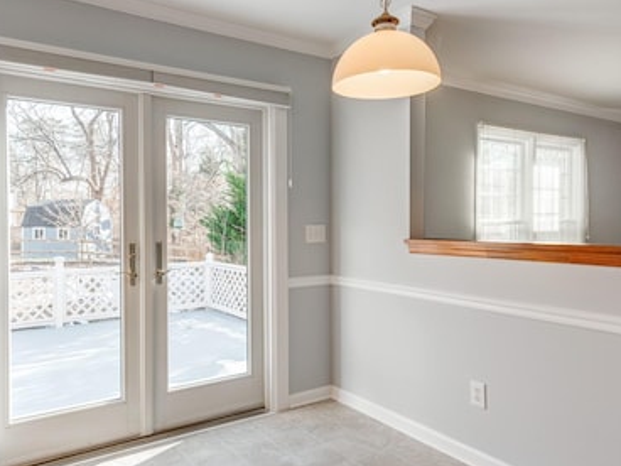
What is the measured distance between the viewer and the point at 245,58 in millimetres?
3127

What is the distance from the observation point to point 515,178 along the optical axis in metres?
4.59

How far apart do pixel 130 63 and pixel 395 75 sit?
148 centimetres

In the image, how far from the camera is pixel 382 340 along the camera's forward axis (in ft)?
10.6

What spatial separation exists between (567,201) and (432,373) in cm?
320

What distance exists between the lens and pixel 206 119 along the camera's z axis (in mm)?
3020

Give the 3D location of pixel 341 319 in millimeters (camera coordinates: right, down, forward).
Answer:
(207, 605, 3530)

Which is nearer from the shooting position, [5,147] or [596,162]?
[5,147]

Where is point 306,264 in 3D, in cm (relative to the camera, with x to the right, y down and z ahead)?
(-4, 21, 346)

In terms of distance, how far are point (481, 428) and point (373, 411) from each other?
2.59 feet

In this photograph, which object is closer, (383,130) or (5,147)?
(5,147)

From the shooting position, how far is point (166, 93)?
2828 millimetres

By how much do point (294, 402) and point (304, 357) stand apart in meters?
0.31

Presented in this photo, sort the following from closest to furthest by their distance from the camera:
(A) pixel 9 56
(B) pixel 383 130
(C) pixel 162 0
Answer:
(A) pixel 9 56 < (C) pixel 162 0 < (B) pixel 383 130

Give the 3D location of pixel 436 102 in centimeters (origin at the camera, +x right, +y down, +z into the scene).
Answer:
(95, -101, 391)

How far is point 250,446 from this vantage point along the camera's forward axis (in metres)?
2.80

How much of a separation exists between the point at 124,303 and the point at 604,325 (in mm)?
2342

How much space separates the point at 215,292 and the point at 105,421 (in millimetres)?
948

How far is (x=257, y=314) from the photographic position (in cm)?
330

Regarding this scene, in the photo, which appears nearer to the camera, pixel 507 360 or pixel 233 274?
pixel 507 360

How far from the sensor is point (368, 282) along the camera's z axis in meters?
3.32

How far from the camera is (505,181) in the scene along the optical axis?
14.7 feet

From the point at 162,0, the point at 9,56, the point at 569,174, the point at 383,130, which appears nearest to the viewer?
the point at 9,56
